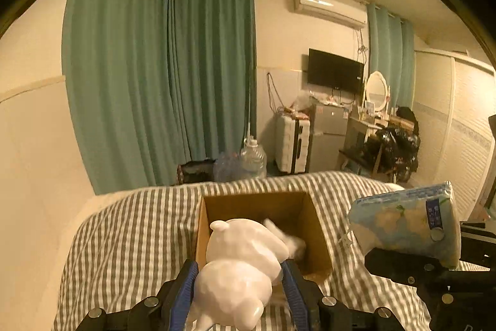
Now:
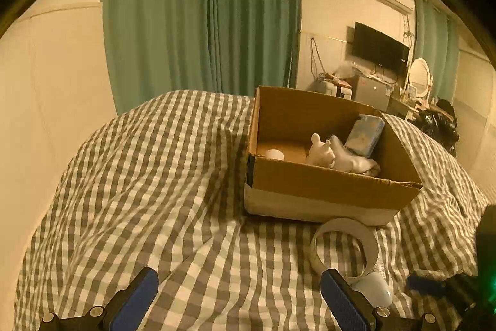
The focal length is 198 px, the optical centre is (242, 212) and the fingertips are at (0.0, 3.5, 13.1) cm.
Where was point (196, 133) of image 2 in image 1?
[162, 236]
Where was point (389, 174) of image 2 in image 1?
[313, 252]
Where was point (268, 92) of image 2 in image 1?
[210, 200]
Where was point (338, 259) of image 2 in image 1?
[272, 324]
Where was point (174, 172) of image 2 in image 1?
[152, 275]
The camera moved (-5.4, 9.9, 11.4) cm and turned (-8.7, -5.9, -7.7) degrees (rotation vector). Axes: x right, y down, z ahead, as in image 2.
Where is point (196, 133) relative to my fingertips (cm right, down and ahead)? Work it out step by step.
Match in image 1: (162, 236)
Lens distortion: too large to triangulate
Depth by eye ≈ 30.0 cm
Right of the camera ≈ -7.4 cm
Down from the camera ≈ -13.0 cm
From the fingertips = (right, down, depth) - fingertips = (-7.4, -13.0, 30.0) - (0.0, 3.5, 13.1) = (-7.4, -16.5, 16.9) cm
Would the fingertips close on that exact spot? no
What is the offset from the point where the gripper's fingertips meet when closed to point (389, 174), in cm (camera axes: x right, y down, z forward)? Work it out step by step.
Match in image 1: (313, 252)
Lens distortion: too large to triangulate
Depth by eye ≈ 22.3 cm
Right of the camera ≈ 21.2 cm
Down from the camera ≈ -5.5 cm
From the fingertips = (right, down, depth) - fingertips = (21.2, -5.5, 22.3) - (0.0, 3.5, 13.1) = (21.2, -9.0, 9.2) cm
Would the fingertips close on that exact spot? no
